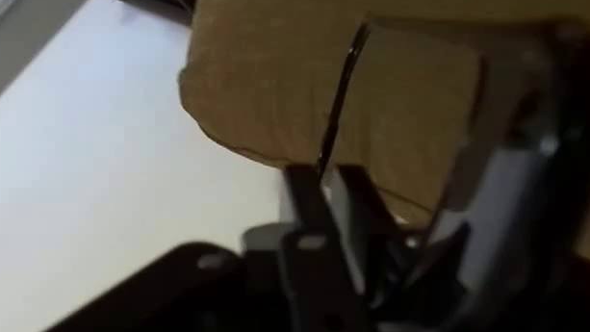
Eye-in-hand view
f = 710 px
[request] Quick one: point x=99, y=9 or point x=459, y=8, which is farther out from the camera? Return JSON.
[reply] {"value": "point x=99, y=9"}
[request] Can you measure point x=263, y=14 to point x=99, y=9, in centimetres? Return JSON.
[reply] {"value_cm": 133.1}
[request] Which object lies further away from the lens, point x=345, y=12 or point x=28, y=290? Return JSON.
[reply] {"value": "point x=28, y=290"}
[request] Say the depth of point x=283, y=52. [centimetres] Return JSON.
[reply] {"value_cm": 77.3}
[request] hey which is further back, point x=147, y=306 or point x=263, y=14
Return JSON.
[reply] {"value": "point x=263, y=14"}
[request] Estimate the distance that separates point x=345, y=12 and point x=459, y=8. [centimetres] Return JSON.
[reply] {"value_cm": 13.7}
